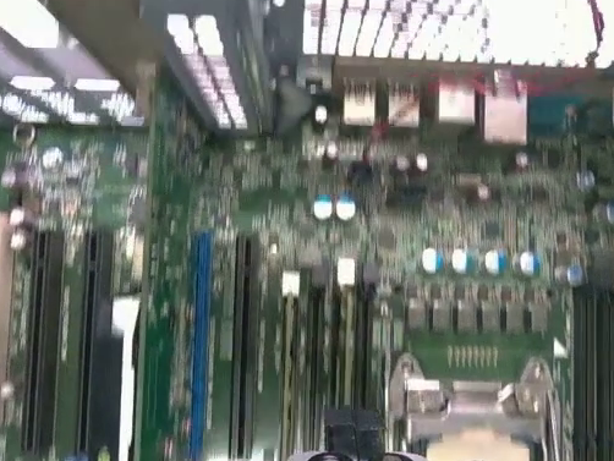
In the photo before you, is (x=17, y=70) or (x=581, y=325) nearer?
(x=17, y=70)

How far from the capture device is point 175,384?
163 millimetres

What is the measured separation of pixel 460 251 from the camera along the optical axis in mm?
202

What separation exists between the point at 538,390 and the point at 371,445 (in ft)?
0.336

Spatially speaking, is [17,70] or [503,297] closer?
[17,70]

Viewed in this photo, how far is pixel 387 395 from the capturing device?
0.197m

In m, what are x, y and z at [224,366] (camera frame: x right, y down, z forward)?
(-0.034, 0.056, 0.199)

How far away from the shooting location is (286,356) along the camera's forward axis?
0.199 meters

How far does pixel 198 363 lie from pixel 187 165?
3.10 inches

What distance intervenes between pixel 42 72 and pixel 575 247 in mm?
212

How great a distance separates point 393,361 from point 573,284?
83mm

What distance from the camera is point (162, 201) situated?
0.143 m

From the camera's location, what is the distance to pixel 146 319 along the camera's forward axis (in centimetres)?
13.2

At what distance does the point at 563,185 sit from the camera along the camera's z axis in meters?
0.209

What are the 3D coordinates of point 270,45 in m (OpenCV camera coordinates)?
(-0.012, -0.059, 0.157)

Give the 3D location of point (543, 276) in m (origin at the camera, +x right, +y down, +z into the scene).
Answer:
(0.102, 0.020, 0.205)

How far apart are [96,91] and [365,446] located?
14.2 centimetres

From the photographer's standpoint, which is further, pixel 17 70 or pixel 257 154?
pixel 257 154

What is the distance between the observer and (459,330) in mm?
200

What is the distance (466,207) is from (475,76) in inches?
2.16

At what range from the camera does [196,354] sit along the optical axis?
190 millimetres
